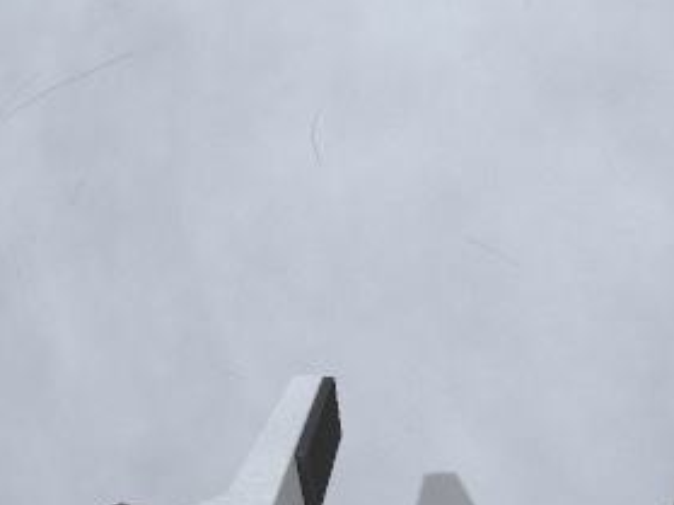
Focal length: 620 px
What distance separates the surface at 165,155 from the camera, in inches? It's roughly 6.6 inches from the lens.
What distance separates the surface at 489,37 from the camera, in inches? It's roughly 5.4 inches from the lens.
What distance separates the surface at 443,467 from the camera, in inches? It's roughly 5.7 inches from the lens.
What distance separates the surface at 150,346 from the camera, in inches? It's roughly 6.7 inches from the lens.
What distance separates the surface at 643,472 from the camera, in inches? It's roughly 5.0 inches from the lens.
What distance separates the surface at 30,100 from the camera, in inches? It's roughly 7.3 inches from the lens.
